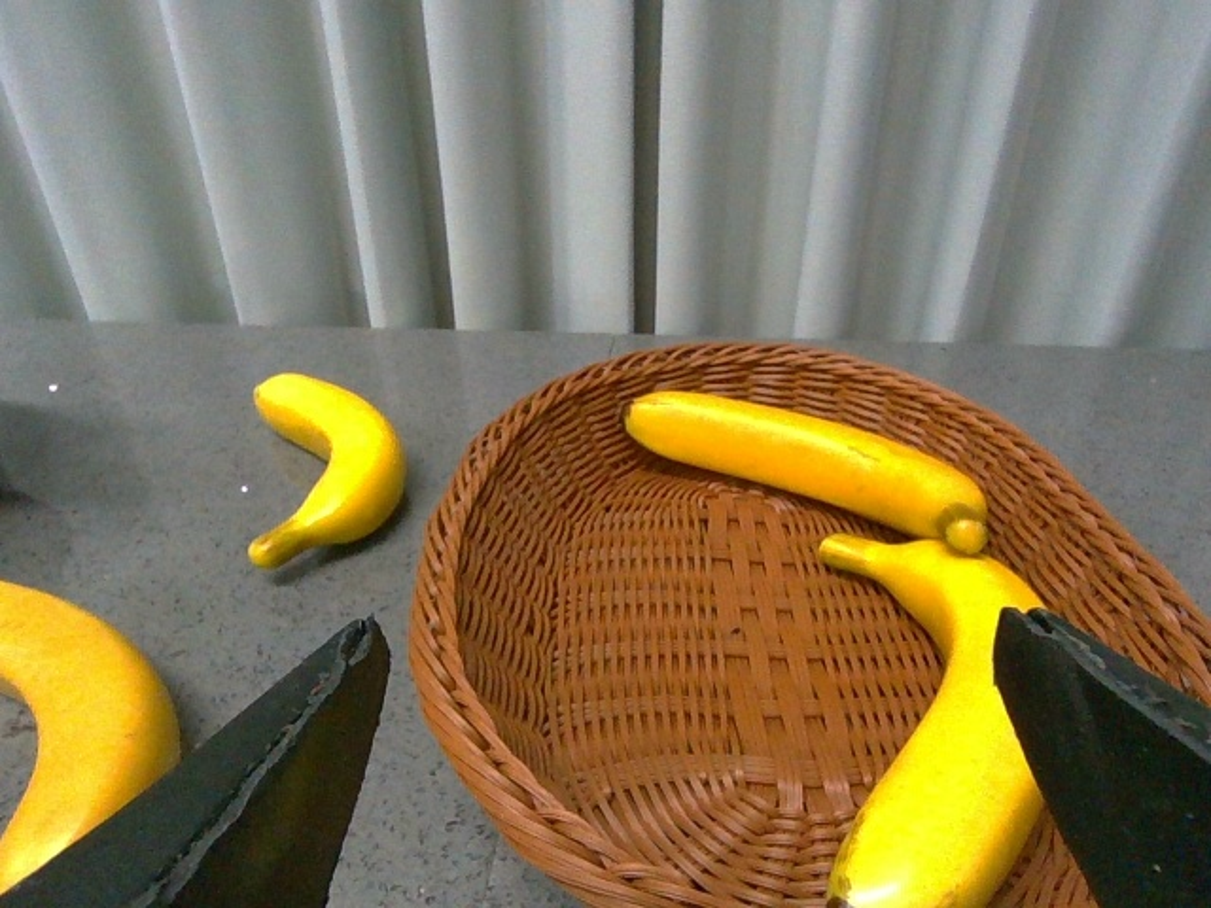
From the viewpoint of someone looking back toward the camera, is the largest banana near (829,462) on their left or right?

left

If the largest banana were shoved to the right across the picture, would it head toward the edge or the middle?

the edge

